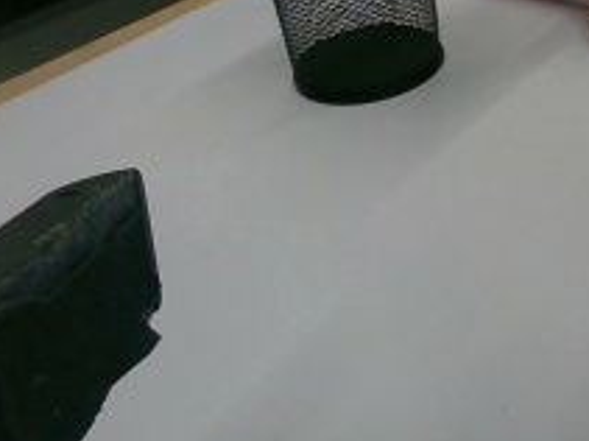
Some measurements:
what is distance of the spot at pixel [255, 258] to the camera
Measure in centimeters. roughly 22.8 centimeters
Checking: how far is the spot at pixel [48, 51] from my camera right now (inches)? roughly 66.7 inches
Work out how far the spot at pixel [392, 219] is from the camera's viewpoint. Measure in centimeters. roughly 22.6 centimeters
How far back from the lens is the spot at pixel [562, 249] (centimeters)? roughly 19.0 centimeters
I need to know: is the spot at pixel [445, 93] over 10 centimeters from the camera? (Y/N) Y
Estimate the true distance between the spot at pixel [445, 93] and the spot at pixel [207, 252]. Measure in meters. roughly 0.138 meters
